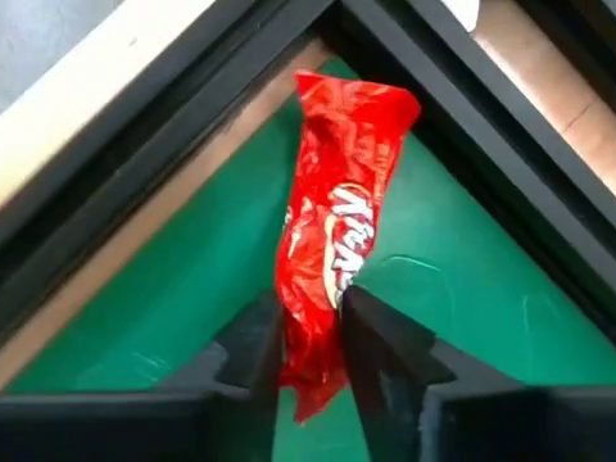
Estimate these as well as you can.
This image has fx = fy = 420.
### Find the distance between the surface at x=413, y=249 and the long red crinkly candy wrapper near x=338, y=231. A rough figure will do.
4 centimetres

### Estimate the distance from the camera to the long red crinkly candy wrapper near x=338, y=231. A rough figure will do.
10 centimetres

### What is the depth value of the surface at x=214, y=63? A rough figure will do.
11 centimetres

### Does the surface at x=413, y=249 lie beyond 20 centimetres of the camera? Answer yes or no.
no

### Please report the distance between the lens and the surface at x=248, y=200. A rough figure will do.
12 centimetres

### What distance is the surface at x=434, y=94 from the camera at? A rough figure will do.
11 centimetres

### What's the depth of the surface at x=212, y=304 in this frame? A rough figure will do.
12 centimetres

